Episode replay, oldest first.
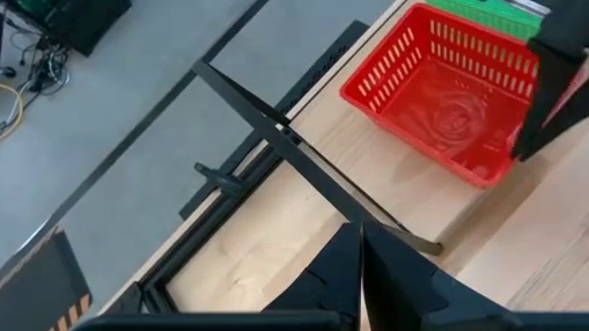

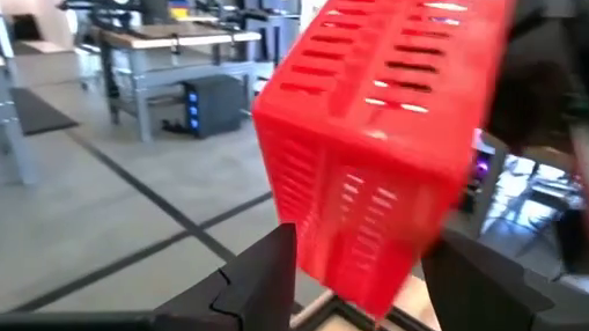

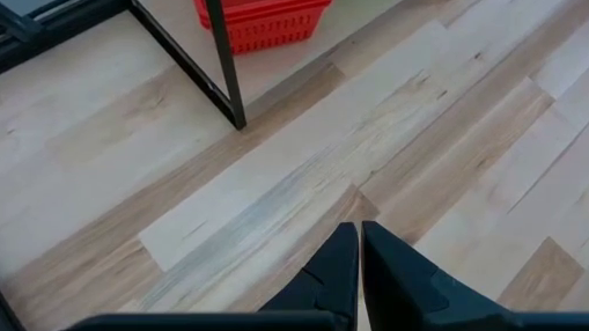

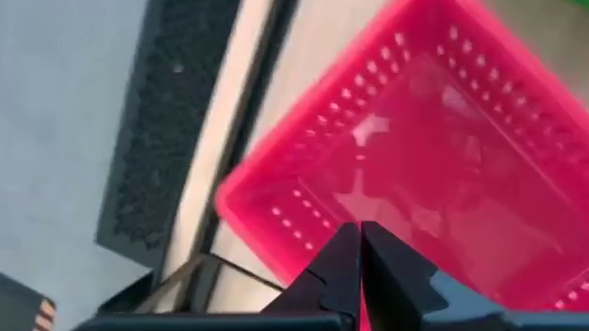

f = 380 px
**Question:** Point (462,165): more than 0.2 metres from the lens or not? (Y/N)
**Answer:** N

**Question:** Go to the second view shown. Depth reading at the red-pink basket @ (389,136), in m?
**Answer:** 0.08 metres

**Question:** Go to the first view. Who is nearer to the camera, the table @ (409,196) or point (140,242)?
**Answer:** the table @ (409,196)

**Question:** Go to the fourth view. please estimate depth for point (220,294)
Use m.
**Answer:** 0.29 metres

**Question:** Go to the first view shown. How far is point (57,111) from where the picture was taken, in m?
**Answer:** 2.35 metres

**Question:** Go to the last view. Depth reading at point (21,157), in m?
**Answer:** 1.45 metres

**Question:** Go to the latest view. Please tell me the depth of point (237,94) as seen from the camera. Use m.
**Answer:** 0.24 metres

